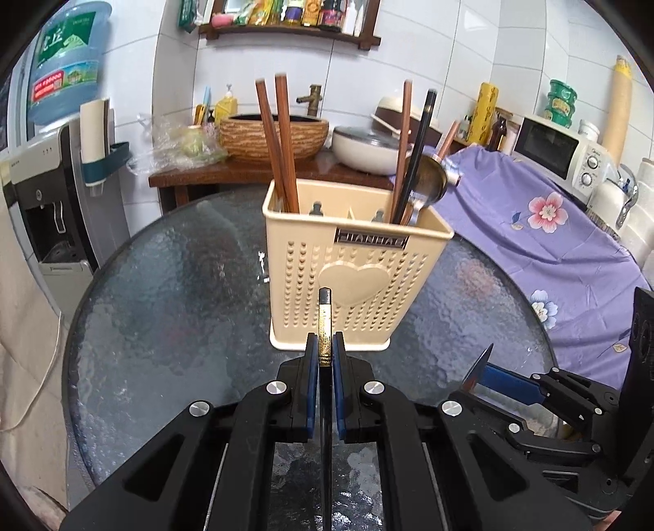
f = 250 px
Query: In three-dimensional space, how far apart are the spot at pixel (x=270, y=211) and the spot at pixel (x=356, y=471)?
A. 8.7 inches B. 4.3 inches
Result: A
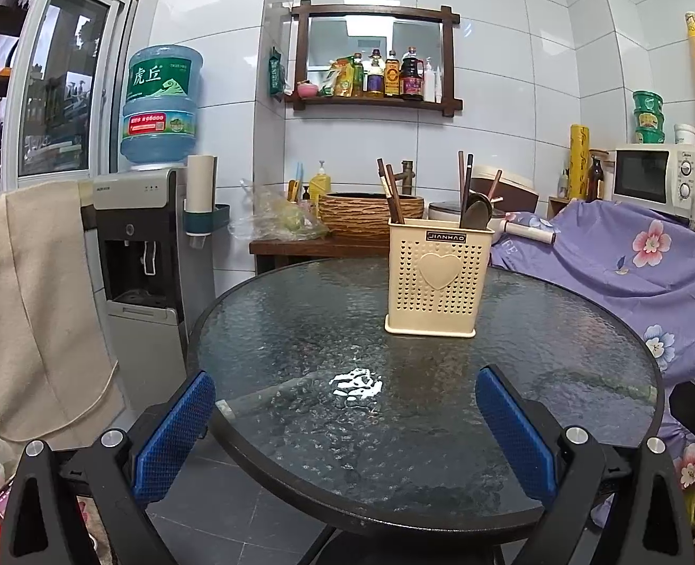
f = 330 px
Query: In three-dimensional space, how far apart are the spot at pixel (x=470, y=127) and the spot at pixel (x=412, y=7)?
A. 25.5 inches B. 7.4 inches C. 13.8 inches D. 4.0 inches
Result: A
